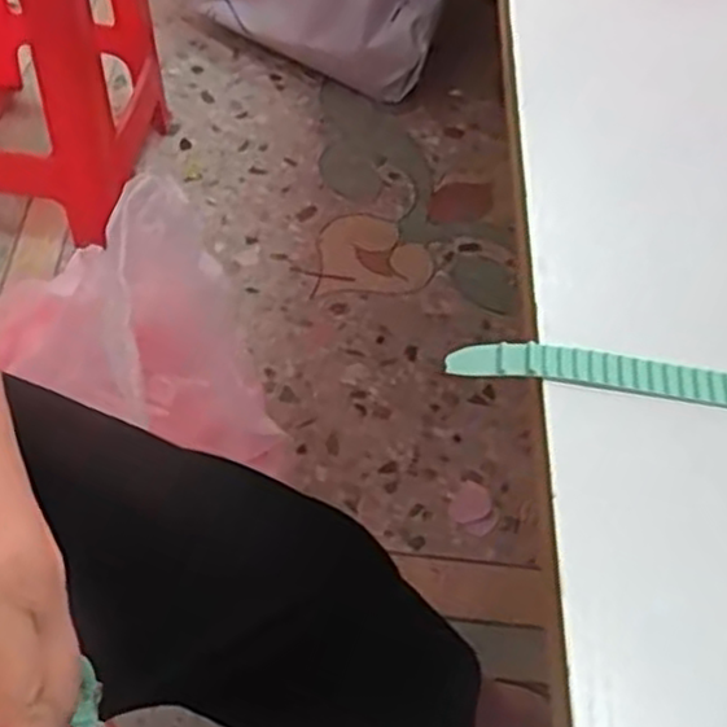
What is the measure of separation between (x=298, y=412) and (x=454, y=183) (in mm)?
533

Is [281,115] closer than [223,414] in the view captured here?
No

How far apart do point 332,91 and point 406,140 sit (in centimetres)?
17.8

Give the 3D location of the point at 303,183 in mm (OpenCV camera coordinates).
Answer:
(-104, -301, 1448)

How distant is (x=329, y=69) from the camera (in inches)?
62.73

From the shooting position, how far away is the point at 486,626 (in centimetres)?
102.4

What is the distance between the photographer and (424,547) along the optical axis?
1085 millimetres

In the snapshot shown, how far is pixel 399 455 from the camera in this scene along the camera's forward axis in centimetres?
114.5

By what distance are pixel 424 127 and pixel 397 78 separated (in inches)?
4.11

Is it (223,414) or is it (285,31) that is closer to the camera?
(223,414)

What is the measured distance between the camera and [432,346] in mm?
1281

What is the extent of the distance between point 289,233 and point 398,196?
0.662 feet

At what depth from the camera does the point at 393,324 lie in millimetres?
1299

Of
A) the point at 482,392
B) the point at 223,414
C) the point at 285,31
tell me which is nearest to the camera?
the point at 223,414

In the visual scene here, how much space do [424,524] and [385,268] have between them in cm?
43.4

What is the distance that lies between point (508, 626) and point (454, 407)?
1.026 ft

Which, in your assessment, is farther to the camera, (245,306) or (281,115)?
(281,115)

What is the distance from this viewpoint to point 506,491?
1.153 meters

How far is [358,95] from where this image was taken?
160.6 centimetres

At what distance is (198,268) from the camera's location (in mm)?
888

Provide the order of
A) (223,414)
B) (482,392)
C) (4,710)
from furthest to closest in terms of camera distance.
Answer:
1. (482,392)
2. (223,414)
3. (4,710)

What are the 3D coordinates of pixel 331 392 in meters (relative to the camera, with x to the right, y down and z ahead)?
(-0.048, 0.040, 1.191)

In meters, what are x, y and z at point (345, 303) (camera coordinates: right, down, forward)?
(-0.032, -0.089, 1.303)
